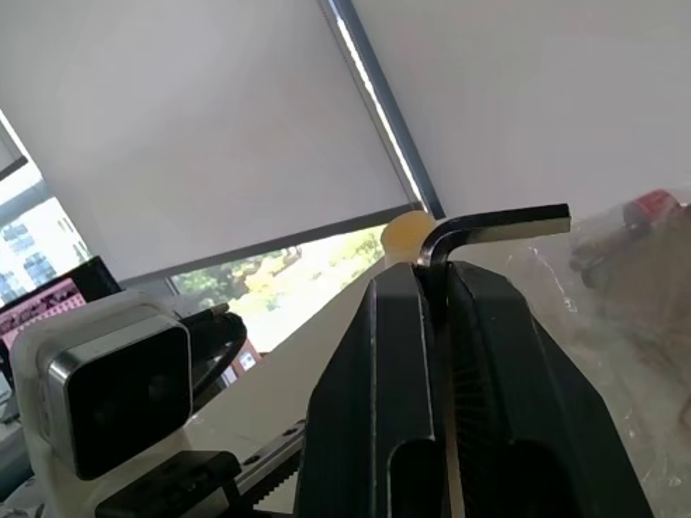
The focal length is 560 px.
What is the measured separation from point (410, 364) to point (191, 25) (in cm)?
110.8

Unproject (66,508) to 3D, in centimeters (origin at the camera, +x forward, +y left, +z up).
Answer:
(16.5, 8.2, -7.4)

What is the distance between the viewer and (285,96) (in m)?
1.009

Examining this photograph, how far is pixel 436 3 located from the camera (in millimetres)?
766

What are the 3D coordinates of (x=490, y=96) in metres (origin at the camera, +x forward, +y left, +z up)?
(0.790, -0.209, 0.234)

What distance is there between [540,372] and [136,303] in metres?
0.139

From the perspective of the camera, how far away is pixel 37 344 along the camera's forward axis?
0.155 metres

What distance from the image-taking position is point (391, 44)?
0.849 m

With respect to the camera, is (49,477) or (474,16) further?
(474,16)

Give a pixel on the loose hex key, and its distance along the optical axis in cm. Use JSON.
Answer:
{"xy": [497, 226], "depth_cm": 9.6}

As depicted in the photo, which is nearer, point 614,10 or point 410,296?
point 410,296

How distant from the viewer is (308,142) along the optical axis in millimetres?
1040

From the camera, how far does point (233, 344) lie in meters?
0.204

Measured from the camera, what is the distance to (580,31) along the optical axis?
65.9 centimetres

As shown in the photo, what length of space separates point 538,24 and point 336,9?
0.323 metres

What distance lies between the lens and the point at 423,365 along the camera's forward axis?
7.0 centimetres

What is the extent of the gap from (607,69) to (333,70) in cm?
43.8
